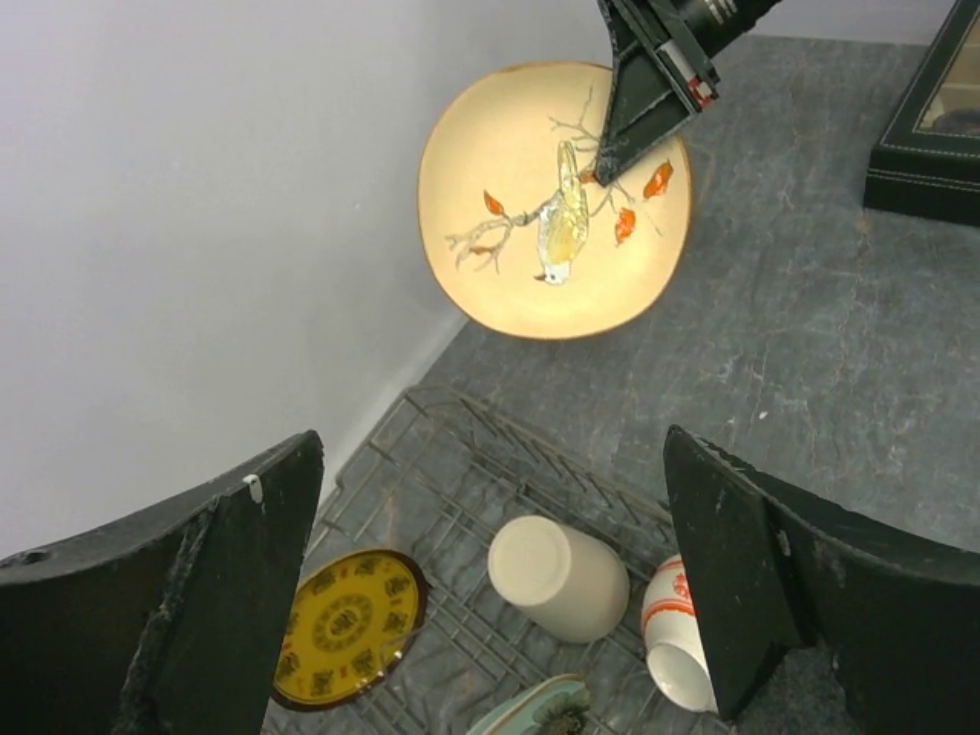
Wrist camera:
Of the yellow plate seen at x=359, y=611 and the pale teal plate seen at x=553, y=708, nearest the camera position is the pale teal plate.
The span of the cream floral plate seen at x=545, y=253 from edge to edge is 20.4 cm.
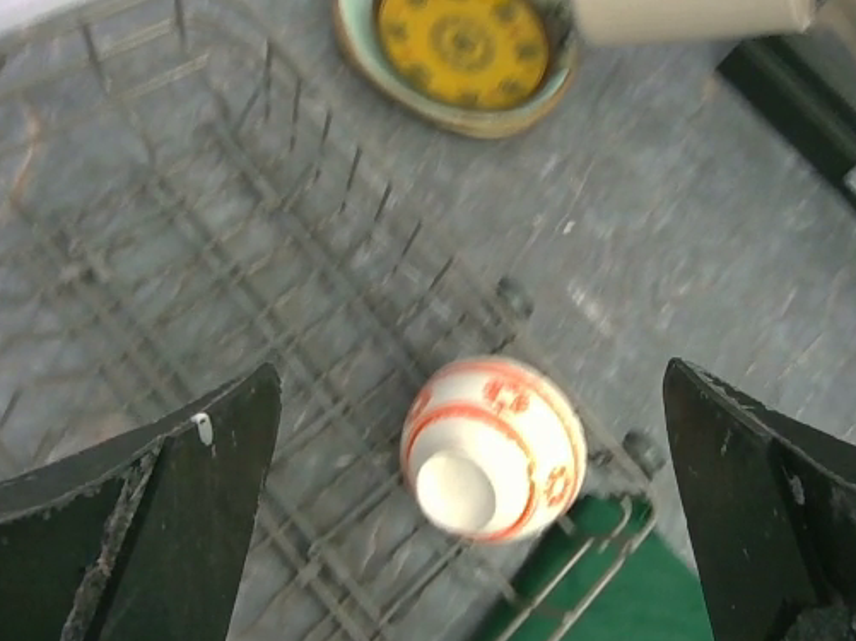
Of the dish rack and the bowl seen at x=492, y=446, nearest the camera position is the bowl.
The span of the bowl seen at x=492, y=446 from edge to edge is 10.4 cm.
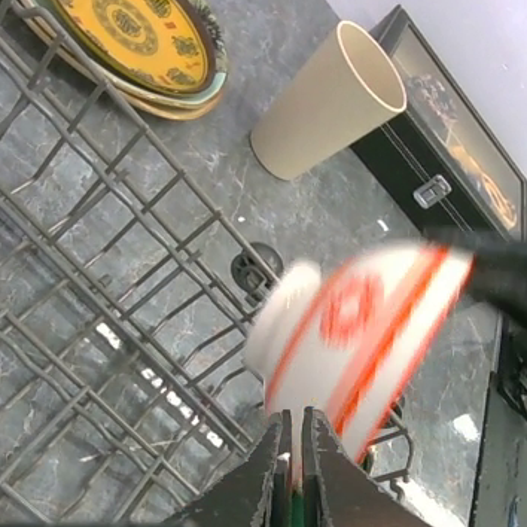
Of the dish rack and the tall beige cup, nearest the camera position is the dish rack.
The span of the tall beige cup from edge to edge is 7.1 cm.
